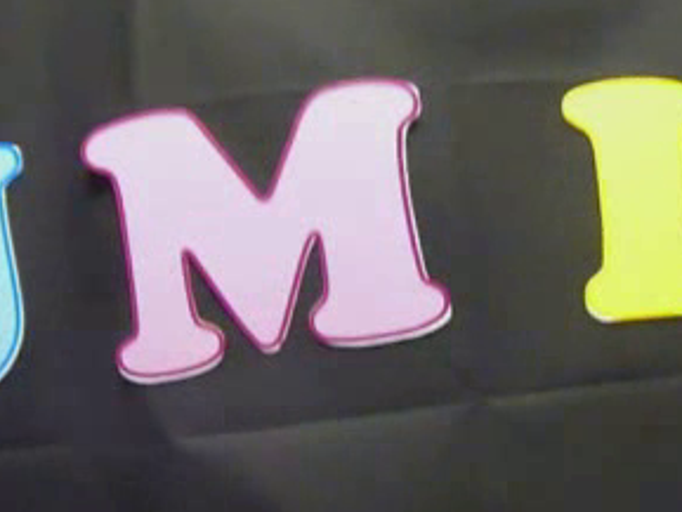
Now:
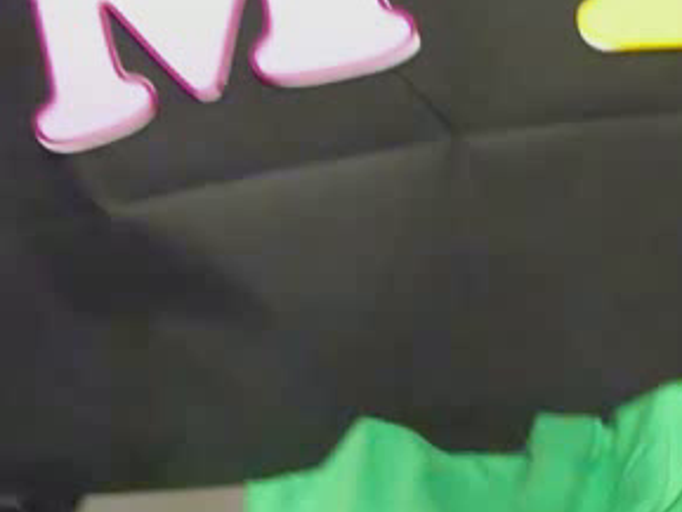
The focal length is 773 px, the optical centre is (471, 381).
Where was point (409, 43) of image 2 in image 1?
[443, 314]
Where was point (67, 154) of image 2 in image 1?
[142, 385]
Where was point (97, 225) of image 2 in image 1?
[164, 452]
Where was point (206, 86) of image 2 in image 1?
[269, 340]
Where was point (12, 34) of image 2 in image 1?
[102, 264]
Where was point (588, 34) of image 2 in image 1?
[593, 307]
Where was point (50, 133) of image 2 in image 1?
[130, 365]
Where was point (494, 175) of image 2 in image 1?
[511, 429]
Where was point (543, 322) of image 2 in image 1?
out of view
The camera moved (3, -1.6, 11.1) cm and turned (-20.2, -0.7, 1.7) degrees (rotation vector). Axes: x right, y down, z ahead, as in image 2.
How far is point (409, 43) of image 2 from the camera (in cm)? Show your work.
Match in image 1: (443, 314)
Lens distortion: too large to triangulate
Estimated depth ~ 62.6 cm
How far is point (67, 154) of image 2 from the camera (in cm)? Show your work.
Match in image 1: (142, 385)
Lens distortion: too large to triangulate
Estimated depth ~ 62.7 cm
